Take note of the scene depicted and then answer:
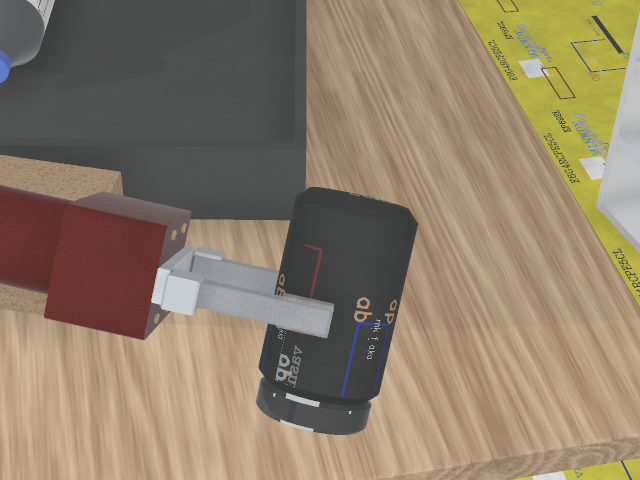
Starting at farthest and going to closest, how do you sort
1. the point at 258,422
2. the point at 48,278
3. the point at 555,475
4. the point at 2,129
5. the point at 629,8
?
the point at 629,8
the point at 555,475
the point at 2,129
the point at 258,422
the point at 48,278

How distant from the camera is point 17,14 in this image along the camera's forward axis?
1119 millimetres

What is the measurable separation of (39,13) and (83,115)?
12.1cm

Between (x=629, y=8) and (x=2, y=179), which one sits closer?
(x=2, y=179)

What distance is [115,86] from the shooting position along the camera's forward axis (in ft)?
3.745

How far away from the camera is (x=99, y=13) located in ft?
4.069

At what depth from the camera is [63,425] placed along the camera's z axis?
834 millimetres

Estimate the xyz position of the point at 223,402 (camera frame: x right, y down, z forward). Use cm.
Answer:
(-6.9, 11.6, 85.3)

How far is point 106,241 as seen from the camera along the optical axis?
0.556m

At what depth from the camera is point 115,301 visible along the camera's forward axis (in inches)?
22.02

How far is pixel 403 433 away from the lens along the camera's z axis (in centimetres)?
83.6

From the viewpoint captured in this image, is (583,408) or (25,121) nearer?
(583,408)

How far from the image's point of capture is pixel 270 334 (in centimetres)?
58.9

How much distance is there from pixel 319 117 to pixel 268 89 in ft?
0.207

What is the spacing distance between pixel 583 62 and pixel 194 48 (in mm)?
1576

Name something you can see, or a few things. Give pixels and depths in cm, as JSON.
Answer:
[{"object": "jar", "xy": [364, 294], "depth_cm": 57.0}]

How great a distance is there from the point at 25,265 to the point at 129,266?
0.191 feet

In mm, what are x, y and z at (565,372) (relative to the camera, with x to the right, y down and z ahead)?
(181, 97, 882)
